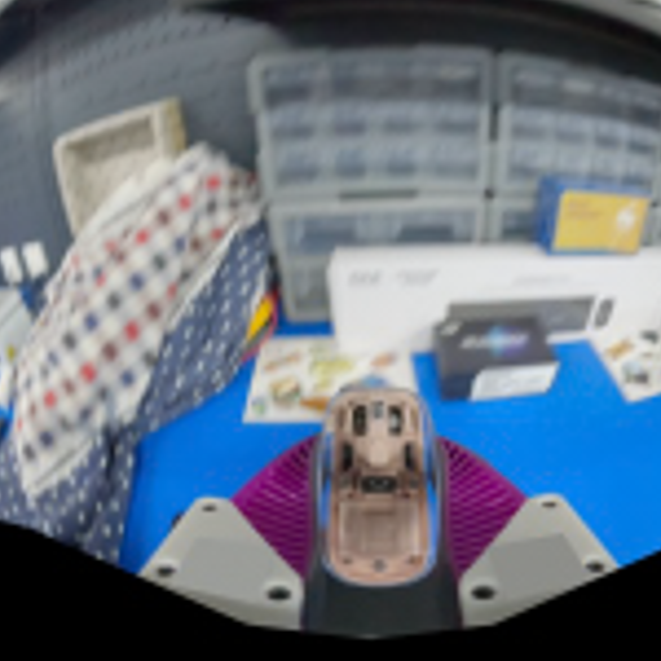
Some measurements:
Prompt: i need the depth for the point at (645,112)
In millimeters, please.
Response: 322

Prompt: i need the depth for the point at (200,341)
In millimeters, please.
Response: 459

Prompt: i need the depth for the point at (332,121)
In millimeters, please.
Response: 411

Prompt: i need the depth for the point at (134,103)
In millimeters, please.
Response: 538

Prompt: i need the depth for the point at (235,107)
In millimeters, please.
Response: 542

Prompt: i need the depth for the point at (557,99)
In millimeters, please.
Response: 346

